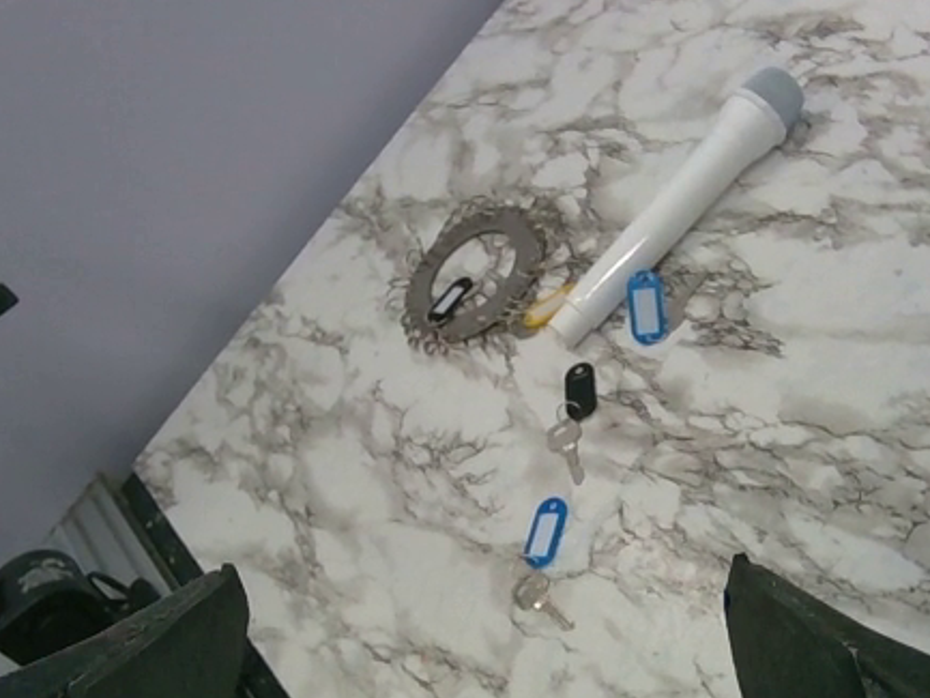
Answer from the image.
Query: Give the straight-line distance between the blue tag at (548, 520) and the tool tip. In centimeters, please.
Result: 39.8
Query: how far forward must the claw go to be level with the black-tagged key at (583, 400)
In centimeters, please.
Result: 32.4
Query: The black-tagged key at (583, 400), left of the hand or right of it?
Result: right
